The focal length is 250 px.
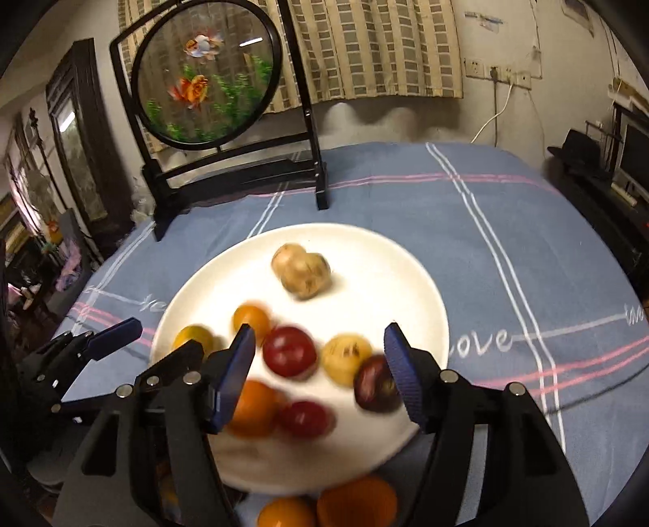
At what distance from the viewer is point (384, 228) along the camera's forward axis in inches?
11.73

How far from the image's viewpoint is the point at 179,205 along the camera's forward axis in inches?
18.04

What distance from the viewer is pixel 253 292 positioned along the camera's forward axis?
25.6cm

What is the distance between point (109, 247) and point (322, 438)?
190.1 cm

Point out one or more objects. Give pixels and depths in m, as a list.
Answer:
- red fruit [289,351]: 0.158 m

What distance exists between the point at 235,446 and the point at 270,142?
1.355 feet

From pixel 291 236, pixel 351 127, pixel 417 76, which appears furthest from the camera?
pixel 351 127

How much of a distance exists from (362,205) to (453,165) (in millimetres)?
201

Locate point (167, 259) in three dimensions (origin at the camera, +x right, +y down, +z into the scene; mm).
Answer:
(-249, -8, 348)

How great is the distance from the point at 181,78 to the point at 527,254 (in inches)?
22.37

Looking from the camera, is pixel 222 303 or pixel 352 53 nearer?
pixel 222 303

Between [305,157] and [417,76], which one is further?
[417,76]

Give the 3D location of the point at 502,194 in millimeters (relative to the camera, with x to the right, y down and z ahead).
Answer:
(273, -106, 292)

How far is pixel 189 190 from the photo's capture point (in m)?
0.44

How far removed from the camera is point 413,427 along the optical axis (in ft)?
0.37

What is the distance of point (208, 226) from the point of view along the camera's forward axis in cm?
39.2

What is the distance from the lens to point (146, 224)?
472mm

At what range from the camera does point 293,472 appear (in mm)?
114
